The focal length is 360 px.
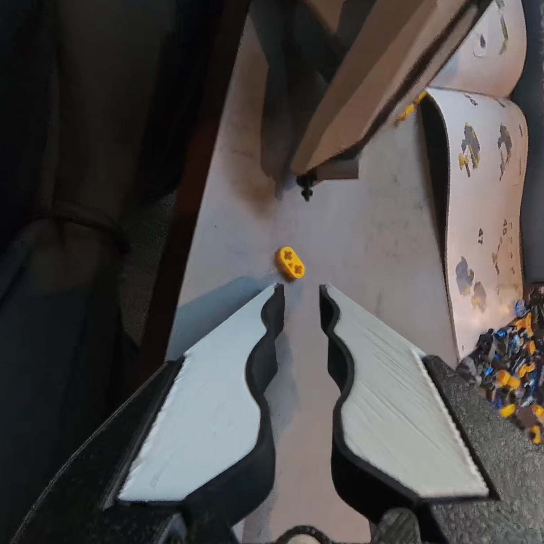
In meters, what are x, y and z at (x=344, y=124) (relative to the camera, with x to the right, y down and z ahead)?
(0.026, -0.050, 0.132)

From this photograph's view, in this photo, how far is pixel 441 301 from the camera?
234 mm

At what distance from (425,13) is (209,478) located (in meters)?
0.14

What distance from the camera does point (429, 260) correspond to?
0.749 ft

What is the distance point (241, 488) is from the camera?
64 mm

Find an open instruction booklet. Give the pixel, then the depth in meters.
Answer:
[485,174], 0.251 meters

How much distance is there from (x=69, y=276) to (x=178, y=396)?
0.463 ft

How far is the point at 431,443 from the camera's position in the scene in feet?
0.21

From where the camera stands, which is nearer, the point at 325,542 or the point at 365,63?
the point at 325,542

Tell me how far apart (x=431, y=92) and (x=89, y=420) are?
0.27m

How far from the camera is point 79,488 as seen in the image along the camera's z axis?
62 millimetres

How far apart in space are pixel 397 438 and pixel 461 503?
0.053 feet

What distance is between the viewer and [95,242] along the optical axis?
0.690ft

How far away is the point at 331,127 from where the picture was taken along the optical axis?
13.2 cm

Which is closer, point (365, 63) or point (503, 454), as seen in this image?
point (503, 454)

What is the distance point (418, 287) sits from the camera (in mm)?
218

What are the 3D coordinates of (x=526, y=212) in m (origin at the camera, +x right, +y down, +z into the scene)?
(0.227, -0.051, 0.309)
